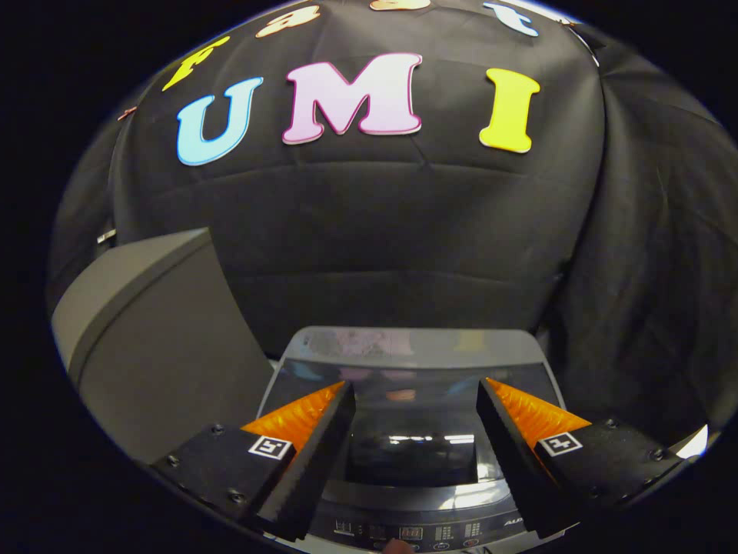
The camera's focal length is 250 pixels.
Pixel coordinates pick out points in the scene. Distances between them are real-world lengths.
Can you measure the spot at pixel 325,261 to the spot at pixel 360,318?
approx. 0.237 m
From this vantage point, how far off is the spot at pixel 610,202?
approx. 0.429 m
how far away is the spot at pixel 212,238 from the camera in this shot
approx. 0.659 m
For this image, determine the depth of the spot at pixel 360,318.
approx. 0.775 m
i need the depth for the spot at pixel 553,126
approx. 0.403 m
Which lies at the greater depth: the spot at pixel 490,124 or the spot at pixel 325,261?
the spot at pixel 325,261
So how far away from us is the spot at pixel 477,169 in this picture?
approx. 0.515 m
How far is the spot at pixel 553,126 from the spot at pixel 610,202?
approx. 0.298 m
